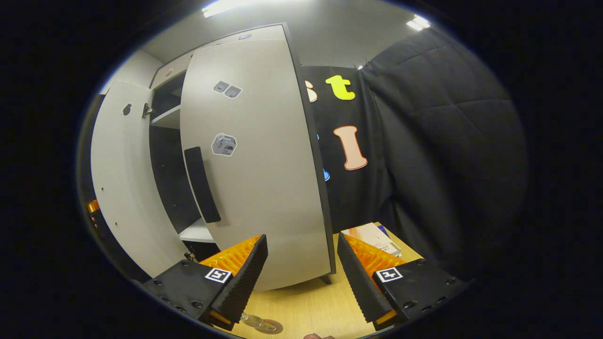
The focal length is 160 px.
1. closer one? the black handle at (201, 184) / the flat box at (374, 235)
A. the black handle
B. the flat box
A
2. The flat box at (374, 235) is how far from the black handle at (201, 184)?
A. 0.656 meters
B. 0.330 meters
A
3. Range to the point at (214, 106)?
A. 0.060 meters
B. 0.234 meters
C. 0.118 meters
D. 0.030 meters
B
